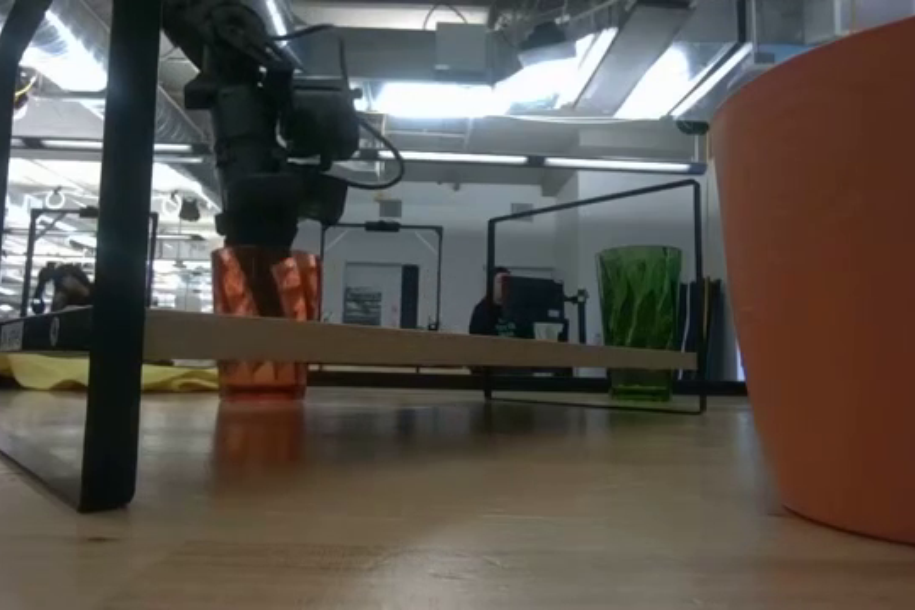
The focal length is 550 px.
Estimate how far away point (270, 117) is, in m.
0.50
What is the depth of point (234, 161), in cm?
47.4
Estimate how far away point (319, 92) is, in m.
0.52
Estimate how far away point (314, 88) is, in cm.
52.7
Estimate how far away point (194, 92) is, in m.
0.48
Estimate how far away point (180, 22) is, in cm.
47.4
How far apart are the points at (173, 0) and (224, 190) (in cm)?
20.2
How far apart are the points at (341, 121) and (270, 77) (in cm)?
7.2
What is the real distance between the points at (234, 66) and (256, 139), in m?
0.07
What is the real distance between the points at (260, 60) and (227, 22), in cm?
3.8
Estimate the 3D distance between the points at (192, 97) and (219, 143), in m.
0.05
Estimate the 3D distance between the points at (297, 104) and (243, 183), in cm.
13.5
